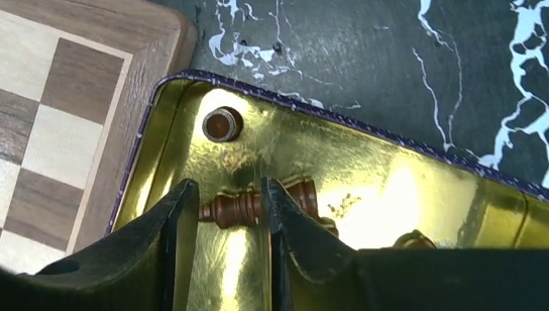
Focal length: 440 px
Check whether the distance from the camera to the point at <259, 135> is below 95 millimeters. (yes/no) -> no
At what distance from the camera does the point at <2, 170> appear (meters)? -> Depth: 0.187 meters.
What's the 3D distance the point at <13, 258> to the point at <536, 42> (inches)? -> ~10.1 inches
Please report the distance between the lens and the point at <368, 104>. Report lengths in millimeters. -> Around 208 millimeters.
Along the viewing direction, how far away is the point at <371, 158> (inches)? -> Approximately 8.1 inches.
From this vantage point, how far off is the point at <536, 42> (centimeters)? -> The camera is 20.4 centimeters from the point at <536, 42>.
